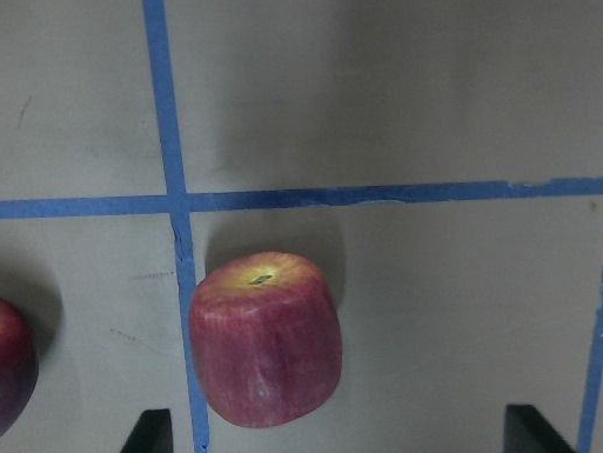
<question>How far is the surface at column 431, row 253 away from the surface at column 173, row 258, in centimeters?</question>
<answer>14.0 centimeters</answer>
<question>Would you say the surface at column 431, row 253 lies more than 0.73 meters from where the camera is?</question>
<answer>no</answer>
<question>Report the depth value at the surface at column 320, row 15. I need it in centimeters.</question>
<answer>25.8 centimeters</answer>
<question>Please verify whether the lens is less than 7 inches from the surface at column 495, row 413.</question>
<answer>no</answer>
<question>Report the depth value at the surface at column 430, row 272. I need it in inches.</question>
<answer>11.9 inches</answer>
